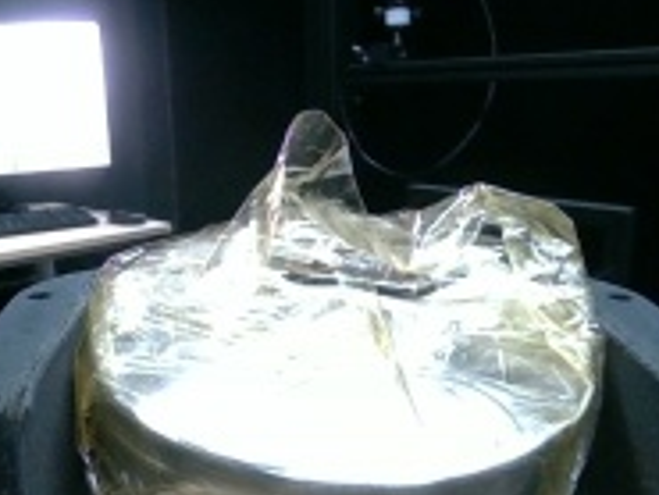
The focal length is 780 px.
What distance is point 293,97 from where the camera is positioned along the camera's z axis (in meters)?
1.462

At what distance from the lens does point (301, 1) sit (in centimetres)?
143.3

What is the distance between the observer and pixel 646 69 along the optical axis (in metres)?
1.058

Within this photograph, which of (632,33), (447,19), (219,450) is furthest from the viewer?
(447,19)

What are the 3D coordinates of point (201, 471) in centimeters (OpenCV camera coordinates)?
(-1.2, 2.1, 6.9)

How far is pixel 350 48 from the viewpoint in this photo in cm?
141.7

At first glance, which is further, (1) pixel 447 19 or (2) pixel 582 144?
(1) pixel 447 19

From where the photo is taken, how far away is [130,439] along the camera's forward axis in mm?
73

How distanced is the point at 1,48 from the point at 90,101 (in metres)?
0.248

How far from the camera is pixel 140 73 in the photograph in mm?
2312

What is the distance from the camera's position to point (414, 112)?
56.42 inches

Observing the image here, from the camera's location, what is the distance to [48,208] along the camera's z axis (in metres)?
2.019

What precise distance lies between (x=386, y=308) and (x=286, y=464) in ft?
0.085

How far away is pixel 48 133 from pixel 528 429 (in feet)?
6.588

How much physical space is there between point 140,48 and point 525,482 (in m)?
2.399

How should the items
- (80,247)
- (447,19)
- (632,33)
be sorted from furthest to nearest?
1. (80,247)
2. (447,19)
3. (632,33)

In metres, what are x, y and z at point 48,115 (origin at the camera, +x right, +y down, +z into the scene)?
(-0.714, -0.334, 1.912)

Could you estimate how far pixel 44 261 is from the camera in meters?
1.776

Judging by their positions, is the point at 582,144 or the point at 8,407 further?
the point at 582,144

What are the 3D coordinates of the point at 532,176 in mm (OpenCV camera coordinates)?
(318, -111, 1284)

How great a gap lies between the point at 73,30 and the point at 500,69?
1.164m

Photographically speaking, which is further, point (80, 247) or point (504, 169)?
point (80, 247)

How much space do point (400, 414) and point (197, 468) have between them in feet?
0.065
